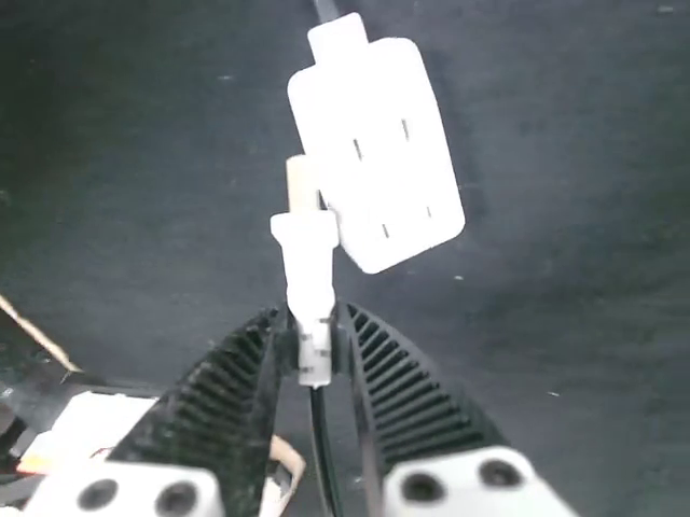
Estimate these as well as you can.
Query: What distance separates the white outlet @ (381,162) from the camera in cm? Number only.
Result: 11.8
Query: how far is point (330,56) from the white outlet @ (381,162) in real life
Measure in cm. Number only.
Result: 2.6
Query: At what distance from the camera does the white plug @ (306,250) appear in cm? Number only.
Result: 12.0
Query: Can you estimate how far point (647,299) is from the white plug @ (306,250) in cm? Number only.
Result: 10.5
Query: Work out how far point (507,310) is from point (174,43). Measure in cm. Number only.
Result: 12.1
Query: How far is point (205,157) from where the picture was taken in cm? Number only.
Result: 13.5
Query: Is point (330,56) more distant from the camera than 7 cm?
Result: Yep
